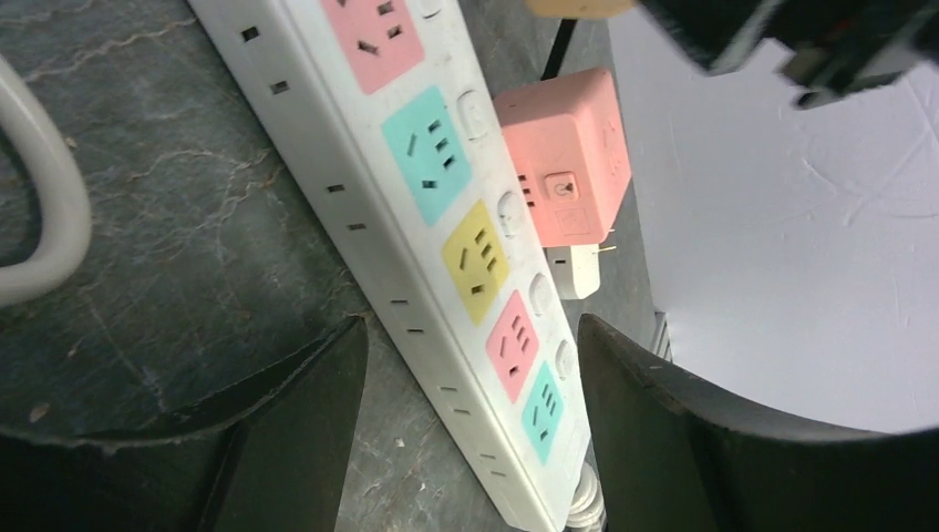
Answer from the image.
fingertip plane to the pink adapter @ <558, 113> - 80 millimeters.
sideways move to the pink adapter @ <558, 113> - Right: 33 millimeters.
